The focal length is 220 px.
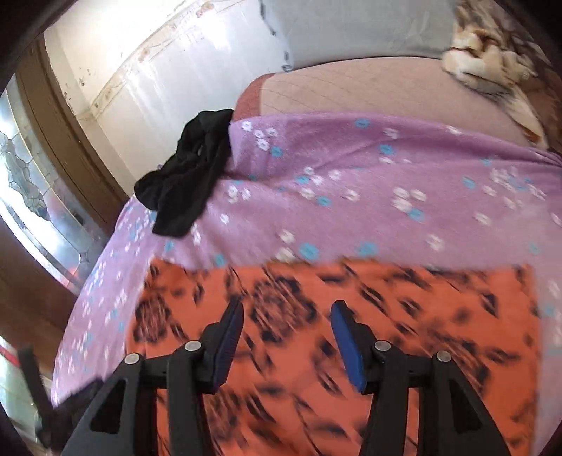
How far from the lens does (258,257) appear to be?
0.977 feet

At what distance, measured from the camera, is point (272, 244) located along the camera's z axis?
0.304m

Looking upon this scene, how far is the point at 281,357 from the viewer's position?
0.165 metres

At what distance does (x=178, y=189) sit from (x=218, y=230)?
159mm

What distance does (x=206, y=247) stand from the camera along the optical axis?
348 millimetres

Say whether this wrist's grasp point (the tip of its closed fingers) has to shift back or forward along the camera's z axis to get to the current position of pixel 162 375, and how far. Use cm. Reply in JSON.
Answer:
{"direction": "back", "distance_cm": 6.8}

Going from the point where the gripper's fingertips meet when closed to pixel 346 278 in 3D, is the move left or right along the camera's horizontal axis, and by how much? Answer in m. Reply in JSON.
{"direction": "right", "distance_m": 0.061}

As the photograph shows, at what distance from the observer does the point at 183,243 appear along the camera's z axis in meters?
0.381

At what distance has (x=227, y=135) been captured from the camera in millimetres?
448

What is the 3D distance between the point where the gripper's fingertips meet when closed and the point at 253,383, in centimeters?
8.6

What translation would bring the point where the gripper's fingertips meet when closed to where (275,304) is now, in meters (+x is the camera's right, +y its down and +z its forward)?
(-0.011, 0.022, 0.085)

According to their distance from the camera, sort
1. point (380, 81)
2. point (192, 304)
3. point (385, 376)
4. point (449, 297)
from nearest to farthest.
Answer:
point (385, 376), point (449, 297), point (192, 304), point (380, 81)

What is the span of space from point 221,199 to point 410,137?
376mm

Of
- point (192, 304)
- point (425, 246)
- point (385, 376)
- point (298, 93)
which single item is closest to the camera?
point (385, 376)

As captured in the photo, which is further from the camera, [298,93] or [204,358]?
[298,93]

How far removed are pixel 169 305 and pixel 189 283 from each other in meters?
0.042

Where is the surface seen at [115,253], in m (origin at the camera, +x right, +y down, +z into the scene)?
(-0.485, 0.019, 0.476)

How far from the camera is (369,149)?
339 millimetres

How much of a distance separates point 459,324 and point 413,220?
0.154 metres

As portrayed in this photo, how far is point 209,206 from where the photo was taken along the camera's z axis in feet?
1.357

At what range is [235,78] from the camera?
1.355 m

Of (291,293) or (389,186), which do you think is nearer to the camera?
(291,293)

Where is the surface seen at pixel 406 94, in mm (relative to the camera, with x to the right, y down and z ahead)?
(218, -272, 265)

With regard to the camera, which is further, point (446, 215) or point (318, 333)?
point (446, 215)

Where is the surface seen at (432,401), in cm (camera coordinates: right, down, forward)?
(5.1, 5.3, 4.6)

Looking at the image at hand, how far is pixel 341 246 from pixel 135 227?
21.95 inches

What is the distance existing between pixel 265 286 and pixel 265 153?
0.942 feet
